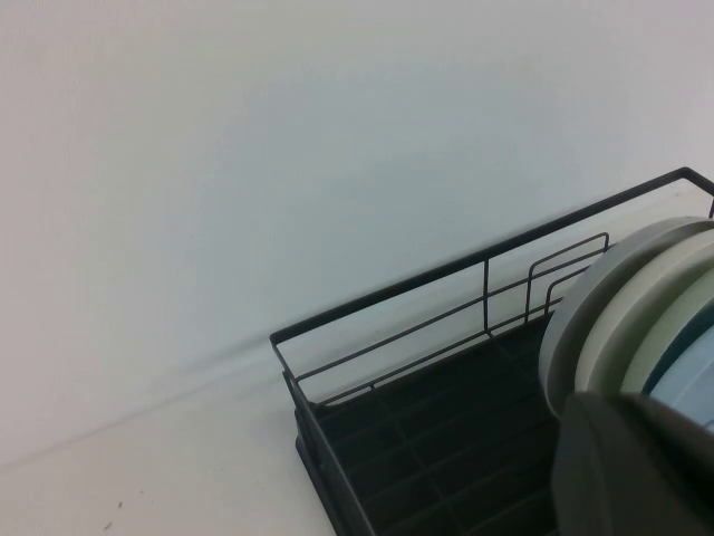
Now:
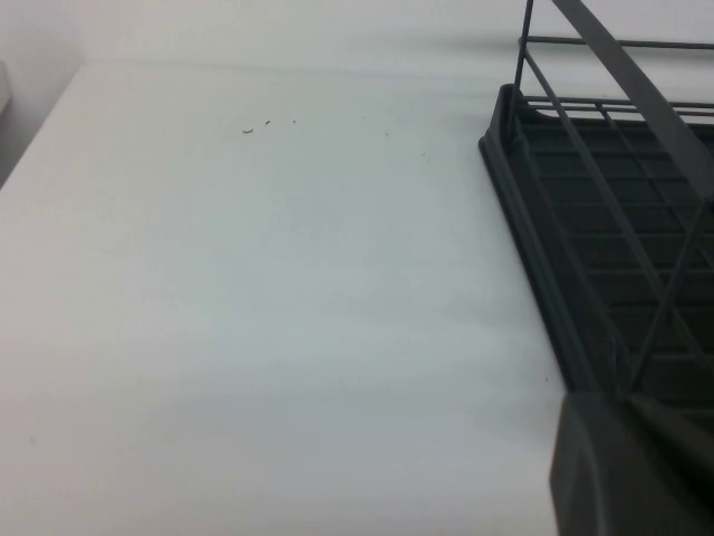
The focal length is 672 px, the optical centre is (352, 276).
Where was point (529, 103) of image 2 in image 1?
[317, 402]
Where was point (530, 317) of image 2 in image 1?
out of view
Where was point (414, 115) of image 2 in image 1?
[234, 434]
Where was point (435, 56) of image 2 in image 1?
[231, 362]
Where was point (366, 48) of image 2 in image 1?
[172, 382]
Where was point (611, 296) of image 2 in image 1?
out of view
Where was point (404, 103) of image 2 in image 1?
[222, 421]
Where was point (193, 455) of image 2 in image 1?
out of view
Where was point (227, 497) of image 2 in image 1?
out of view
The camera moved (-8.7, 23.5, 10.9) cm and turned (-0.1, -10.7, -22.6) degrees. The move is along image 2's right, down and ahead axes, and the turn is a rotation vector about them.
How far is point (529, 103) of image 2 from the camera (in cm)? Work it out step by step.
Same point in image 1: (317, 402)
Lens distortion: small
Corrected for the turn = (317, 402) rotated by (0.1, 10.7, 22.6) degrees = (394, 402)
Disparity in y = 402 - 103 = 299 px
Pixels from centre = 402 - 276 = 126 px
Depth = (focal length * move down - pixels from centre * move ahead) / disparity = (672 * 23.5 - 126 * 10.9) / 299 = (15792 - 1373.4) / 299 = 14418.6 / 299 = 48.2 cm
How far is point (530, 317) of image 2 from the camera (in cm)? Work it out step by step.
Same point in image 1: out of view, so can't triangulate
Depth ~ 34.7 cm
